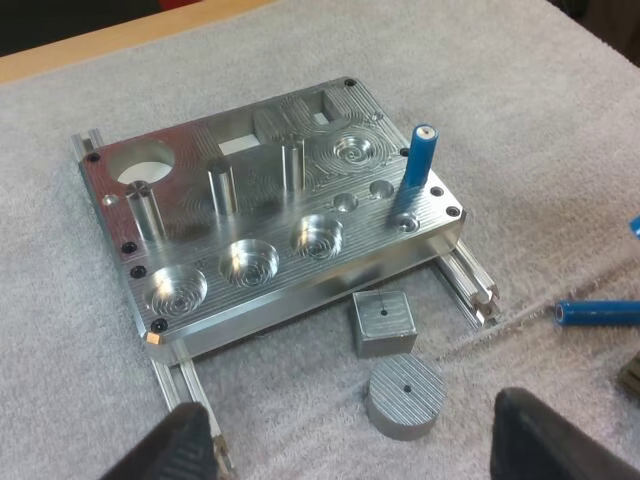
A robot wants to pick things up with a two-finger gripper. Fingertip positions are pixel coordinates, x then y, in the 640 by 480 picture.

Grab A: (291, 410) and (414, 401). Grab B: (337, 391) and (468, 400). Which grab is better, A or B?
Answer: B

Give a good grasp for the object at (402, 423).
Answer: [[353, 384], [454, 421]]

